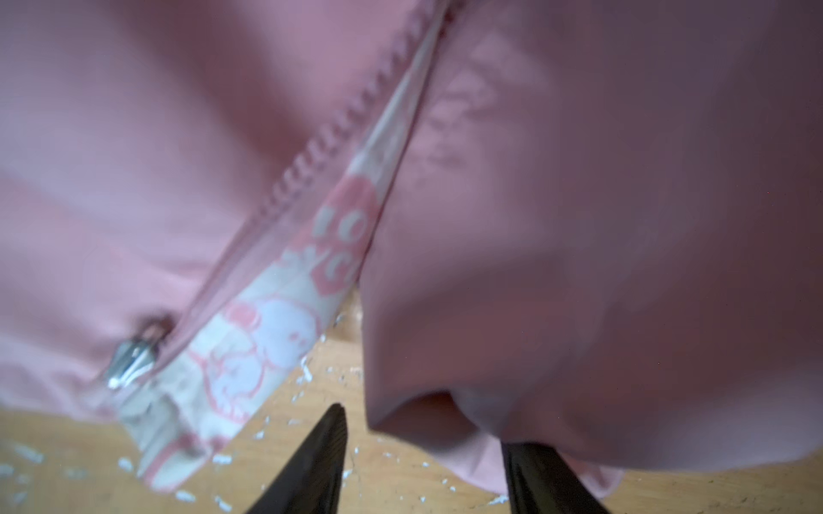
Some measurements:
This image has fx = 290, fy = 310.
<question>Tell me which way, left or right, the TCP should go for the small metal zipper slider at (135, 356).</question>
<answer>left</answer>
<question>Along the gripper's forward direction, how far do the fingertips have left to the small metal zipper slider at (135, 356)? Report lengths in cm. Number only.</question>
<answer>1.0</answer>
